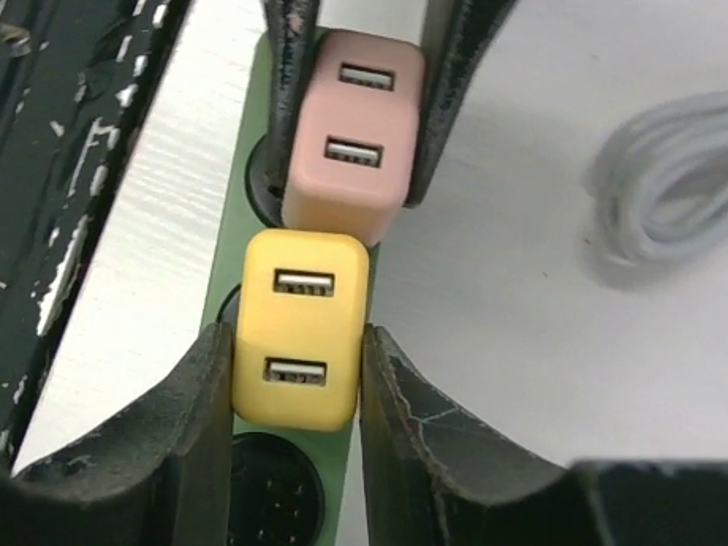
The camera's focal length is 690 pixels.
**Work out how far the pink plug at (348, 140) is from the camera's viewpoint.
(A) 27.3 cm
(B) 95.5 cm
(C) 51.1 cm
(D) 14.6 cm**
D

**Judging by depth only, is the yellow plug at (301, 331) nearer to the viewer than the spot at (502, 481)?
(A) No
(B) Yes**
A

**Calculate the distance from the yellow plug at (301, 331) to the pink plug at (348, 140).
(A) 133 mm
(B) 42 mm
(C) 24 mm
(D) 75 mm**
B

